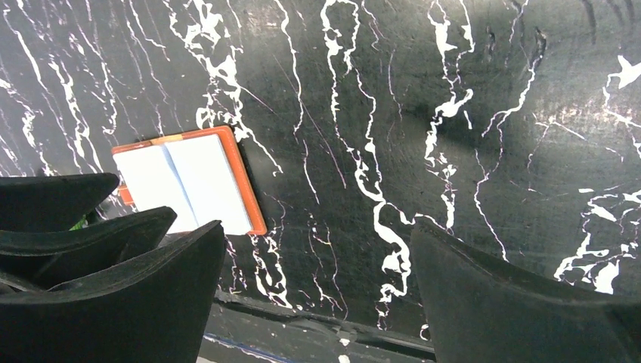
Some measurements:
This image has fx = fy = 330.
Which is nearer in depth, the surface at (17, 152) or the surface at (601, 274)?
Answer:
The surface at (601, 274).
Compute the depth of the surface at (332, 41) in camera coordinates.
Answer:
About 204 millimeters.
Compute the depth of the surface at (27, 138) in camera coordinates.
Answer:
About 433 millimeters.
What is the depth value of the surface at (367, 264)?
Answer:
About 272 millimeters.
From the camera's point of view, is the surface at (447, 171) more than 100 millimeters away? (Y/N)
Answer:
Y.
